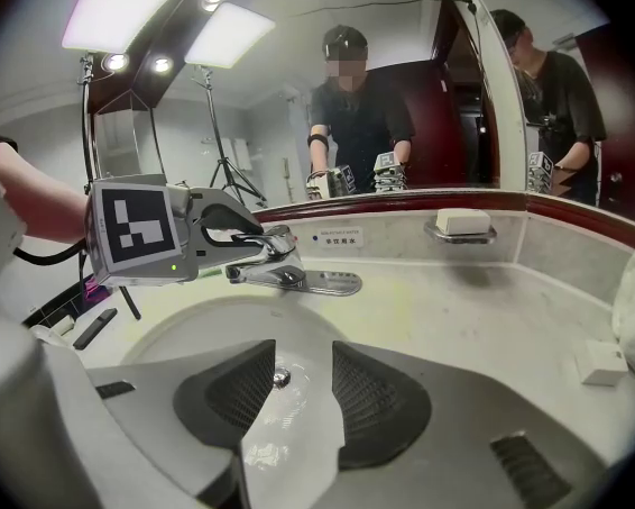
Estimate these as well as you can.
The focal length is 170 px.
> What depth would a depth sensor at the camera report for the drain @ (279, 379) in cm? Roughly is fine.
30 cm
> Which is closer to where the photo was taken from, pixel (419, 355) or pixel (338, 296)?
pixel (419, 355)
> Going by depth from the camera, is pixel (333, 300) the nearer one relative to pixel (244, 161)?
yes
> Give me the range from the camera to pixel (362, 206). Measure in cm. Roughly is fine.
31 cm
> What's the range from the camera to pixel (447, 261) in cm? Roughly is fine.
28 cm
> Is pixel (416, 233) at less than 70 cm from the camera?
yes
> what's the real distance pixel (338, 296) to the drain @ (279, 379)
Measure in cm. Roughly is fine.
23 cm
